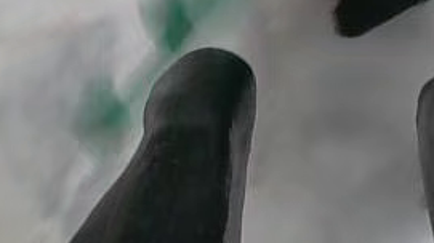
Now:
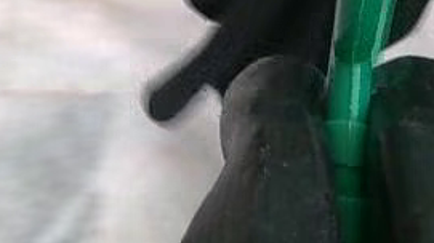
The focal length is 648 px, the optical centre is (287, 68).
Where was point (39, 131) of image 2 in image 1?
[44, 71]
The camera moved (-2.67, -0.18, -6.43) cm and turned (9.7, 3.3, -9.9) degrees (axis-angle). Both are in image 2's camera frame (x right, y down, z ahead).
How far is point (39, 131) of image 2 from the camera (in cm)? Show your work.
Same point in image 1: (44, 71)
Lens distortion: small
Without the rotation = (44, 71) rotated by (-9.7, -3.3, 9.9) degrees = (-8, 136)
Disparity in x = -8 - 39 = -47 px
Pixels from centre = -8 - 287 = -295 px
Depth = (focal length * move right - pixels from centre * move ahead) / disparity = (648 * (-2.67) - (-295) * (-6.43)) / (-47) = (-1730.16 - 1896.85) / (-47) = -3627.01 / (-47) = 77.2 cm
